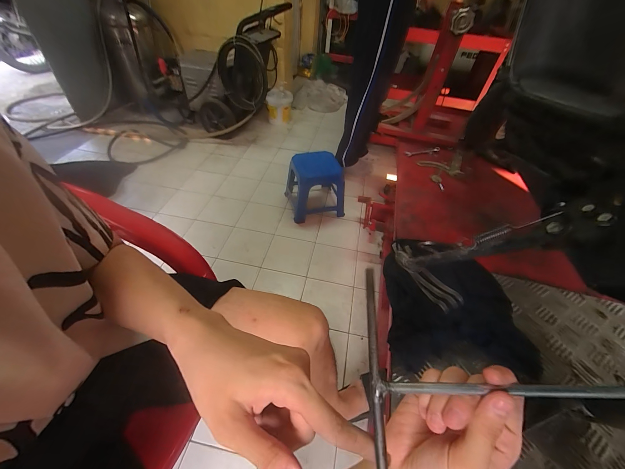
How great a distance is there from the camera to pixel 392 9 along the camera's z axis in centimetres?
97.2

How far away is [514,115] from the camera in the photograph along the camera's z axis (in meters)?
0.50

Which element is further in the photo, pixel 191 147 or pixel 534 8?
pixel 191 147

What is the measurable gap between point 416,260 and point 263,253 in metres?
0.83

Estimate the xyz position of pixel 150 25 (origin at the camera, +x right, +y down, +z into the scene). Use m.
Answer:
(-0.898, -1.153, 1.468)

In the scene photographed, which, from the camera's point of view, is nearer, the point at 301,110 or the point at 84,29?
the point at 84,29

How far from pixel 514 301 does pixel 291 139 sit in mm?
1583

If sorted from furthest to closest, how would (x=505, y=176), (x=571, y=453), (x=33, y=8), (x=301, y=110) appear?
(x=301, y=110) → (x=33, y=8) → (x=505, y=176) → (x=571, y=453)

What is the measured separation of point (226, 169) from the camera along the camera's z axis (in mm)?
1537

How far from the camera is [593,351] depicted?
18.68 inches

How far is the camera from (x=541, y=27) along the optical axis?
51.9 centimetres

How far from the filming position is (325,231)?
127.6cm

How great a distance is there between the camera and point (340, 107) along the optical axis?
82.61 inches

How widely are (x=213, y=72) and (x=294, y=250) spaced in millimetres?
1093

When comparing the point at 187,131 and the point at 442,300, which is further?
the point at 187,131

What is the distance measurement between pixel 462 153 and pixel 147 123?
1.78 metres

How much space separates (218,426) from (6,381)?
160mm

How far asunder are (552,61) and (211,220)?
49.21 inches

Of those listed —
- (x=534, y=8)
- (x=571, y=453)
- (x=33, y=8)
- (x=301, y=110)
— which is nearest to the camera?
(x=571, y=453)

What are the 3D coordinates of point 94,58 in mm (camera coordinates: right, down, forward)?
(-1236, -996, 1501)

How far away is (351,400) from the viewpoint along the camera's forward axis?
2.270ft

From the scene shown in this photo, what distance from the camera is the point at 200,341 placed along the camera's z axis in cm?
20.5

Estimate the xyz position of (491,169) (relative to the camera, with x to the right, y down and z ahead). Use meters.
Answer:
(0.575, -0.207, 0.852)
